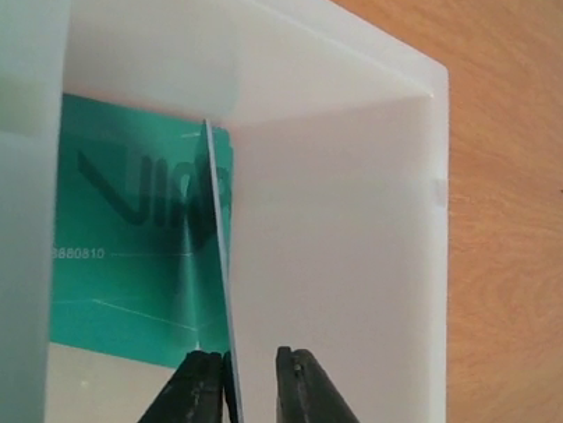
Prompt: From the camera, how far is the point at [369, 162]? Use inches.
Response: 5.8 in

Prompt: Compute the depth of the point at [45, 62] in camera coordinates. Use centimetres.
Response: 6.5 cm

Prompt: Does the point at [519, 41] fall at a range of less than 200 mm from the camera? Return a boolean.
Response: False

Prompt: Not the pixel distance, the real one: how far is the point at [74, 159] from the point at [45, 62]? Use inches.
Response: 3.2 in

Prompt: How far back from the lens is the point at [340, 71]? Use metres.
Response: 0.126 m

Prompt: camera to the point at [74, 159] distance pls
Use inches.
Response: 5.6 in

